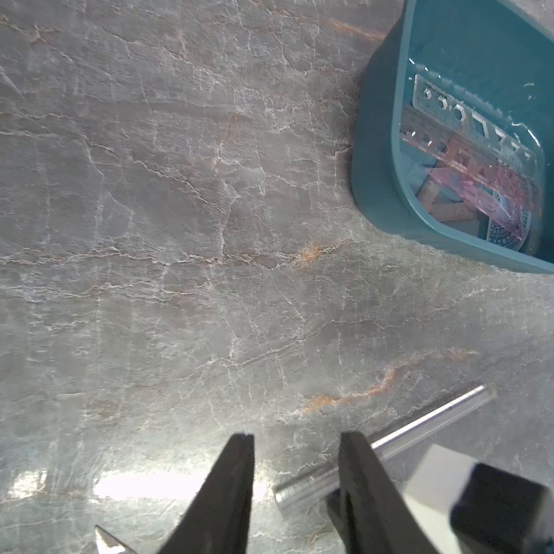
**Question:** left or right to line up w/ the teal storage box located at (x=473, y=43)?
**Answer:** right

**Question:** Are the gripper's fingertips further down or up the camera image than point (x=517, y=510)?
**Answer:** up

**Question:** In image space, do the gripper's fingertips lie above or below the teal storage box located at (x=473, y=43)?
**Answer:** below

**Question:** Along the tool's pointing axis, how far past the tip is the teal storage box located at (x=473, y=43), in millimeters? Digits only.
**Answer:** 226

